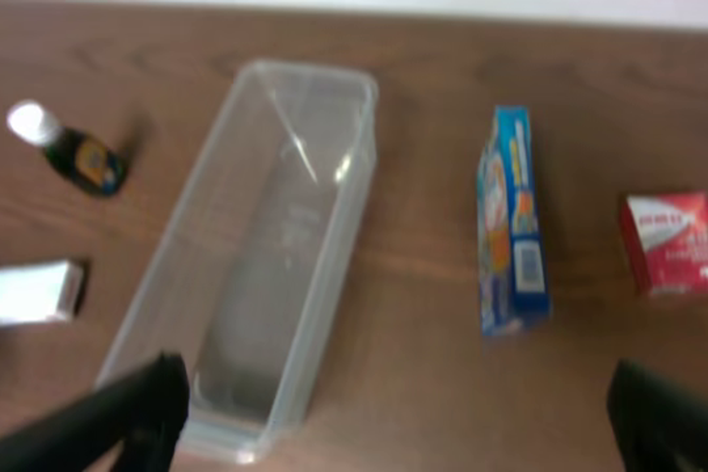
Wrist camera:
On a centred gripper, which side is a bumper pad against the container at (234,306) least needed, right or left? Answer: right
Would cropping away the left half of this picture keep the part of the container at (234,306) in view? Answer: no
